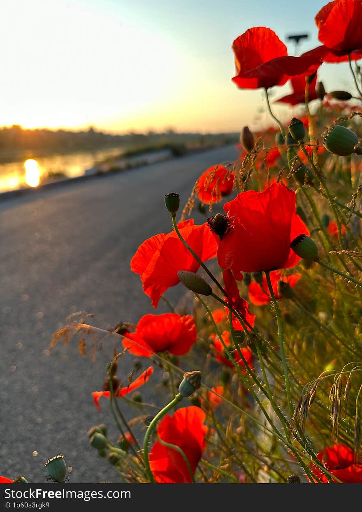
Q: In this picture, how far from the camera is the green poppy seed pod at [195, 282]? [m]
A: 0.389
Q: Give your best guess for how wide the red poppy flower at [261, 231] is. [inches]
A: 2.2
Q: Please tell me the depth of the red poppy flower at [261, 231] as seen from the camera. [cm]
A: 39.0
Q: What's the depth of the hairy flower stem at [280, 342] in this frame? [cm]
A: 37.2
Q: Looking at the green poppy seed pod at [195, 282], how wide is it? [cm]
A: 1.0
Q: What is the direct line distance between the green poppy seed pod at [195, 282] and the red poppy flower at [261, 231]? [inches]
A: 1.9
